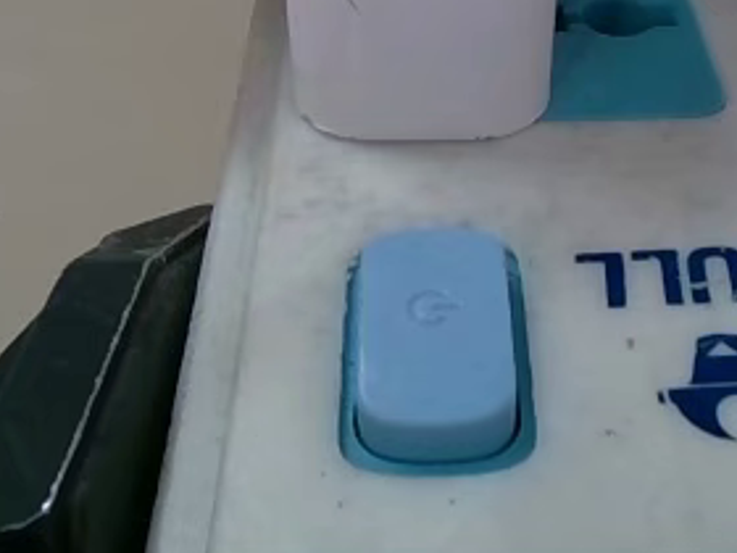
Width-wise, the blue switch comes in at 1.2 cm.
